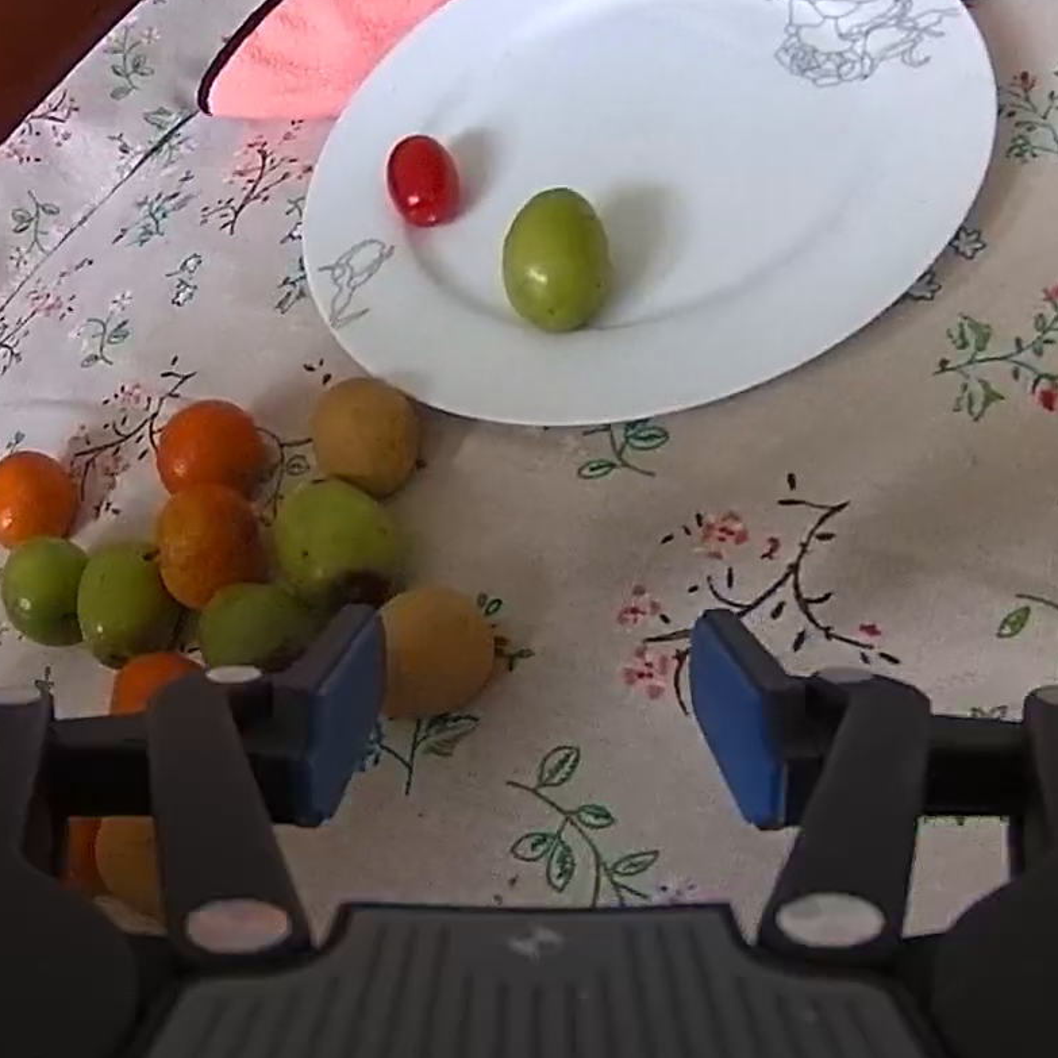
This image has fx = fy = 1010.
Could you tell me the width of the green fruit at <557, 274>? 2.5 centimeters
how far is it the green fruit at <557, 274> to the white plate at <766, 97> 9.1 centimeters
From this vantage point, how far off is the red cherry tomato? 28.2 centimeters
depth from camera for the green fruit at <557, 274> 23.6 centimeters
